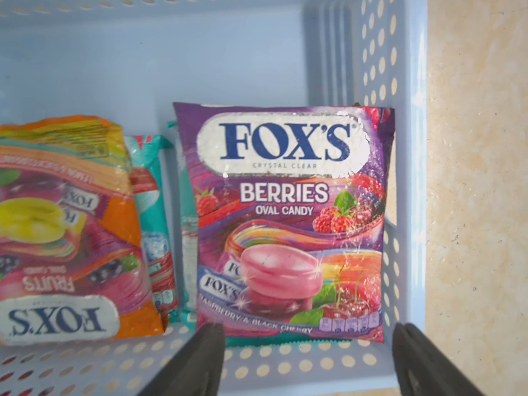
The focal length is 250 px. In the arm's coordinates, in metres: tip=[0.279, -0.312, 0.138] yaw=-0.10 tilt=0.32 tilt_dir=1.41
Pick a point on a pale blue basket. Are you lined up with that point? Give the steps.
Pale blue basket: at (116, 35)
Where the gripper would land: (299, 264)
Offset right in the image ≈ -0.134 m
Offset up in the image ≈ 0.143 m
Image right, in the arm's axes = (cos(yaw), sin(yaw)) = (cos(-0.10), sin(-0.10)) = (0.995, -0.100)
Image up, in the arm's axes = (-sin(yaw), cos(yaw)) = (0.100, 0.995)
Move = offset right × image right + offset up × image up = -0.134 × (0.995, -0.100) + 0.143 × (0.100, 0.995) = (-0.119, 0.156) m
New position = tip + move = (0.279, -0.312) + (-0.119, 0.156) = (0.160, -0.156) m
Distance to move = √((-0.119)² + 0.156²) = 0.196 m
Lined up (within 0.02 m)? 0.196 ≥ 0.02, so no
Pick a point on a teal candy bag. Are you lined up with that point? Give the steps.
Teal candy bag: at (143, 146)
Where the gripper would land: (299, 264)
Offset right in the image ≈ -0.111 m
Offset up in the image ≈ 0.066 m
Image right, in the arm's axes = (cos(yaw), sin(yaw)) = (cos(-0.10), sin(-0.10)) = (0.995, -0.100)
Image up, in the arm's axes = (-sin(yaw), cos(yaw)) = (0.100, 0.995)
Move = offset right × image right + offset up × image up = -0.111 × (0.995, -0.100) + 0.066 × (0.100, 0.995) = (-0.104, 0.077) m
New position = tip + move = (0.279, -0.312) + (-0.104, 0.077) = (0.175, -0.235) m
Distance to move = √((-0.104)² + 0.077²) = 0.129 m
Lined up (within 0.02 m)? 0.129 ≥ 0.02, so no
